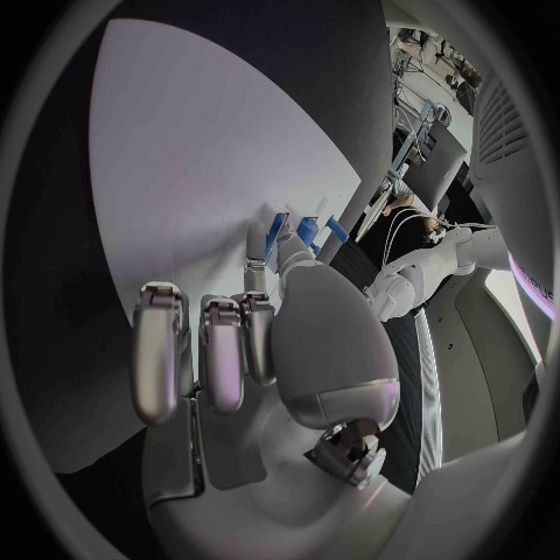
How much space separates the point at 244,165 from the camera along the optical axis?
84mm

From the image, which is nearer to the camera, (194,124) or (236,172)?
(194,124)

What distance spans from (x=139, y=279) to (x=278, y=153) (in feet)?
0.361

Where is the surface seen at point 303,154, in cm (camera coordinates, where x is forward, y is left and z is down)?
(11.5, -2.3, -8.4)

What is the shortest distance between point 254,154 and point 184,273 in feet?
0.258

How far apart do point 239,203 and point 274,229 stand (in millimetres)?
36

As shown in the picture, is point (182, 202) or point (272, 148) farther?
point (272, 148)

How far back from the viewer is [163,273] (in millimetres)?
84

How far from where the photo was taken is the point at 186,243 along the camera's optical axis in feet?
0.282

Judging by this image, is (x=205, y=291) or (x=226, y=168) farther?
(x=205, y=291)

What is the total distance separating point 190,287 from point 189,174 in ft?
0.235

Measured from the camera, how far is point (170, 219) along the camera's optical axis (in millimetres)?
69

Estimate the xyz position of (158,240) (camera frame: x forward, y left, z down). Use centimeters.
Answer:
(6.9, 6.3, -1.6)

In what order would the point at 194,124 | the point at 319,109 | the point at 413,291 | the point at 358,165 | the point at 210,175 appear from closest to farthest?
the point at 194,124, the point at 210,175, the point at 319,109, the point at 358,165, the point at 413,291

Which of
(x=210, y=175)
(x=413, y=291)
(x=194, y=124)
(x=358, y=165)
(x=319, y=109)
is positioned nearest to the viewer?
(x=194, y=124)

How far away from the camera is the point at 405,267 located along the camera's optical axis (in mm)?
323

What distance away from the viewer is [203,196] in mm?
77

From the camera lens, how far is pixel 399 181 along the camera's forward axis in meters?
1.011

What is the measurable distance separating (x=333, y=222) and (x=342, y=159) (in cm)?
9.2

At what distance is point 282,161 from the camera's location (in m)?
0.104

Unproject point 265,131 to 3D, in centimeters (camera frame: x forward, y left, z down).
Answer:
(7.8, 0.6, -7.1)

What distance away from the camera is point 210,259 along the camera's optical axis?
112 mm

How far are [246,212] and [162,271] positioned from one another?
0.067 m
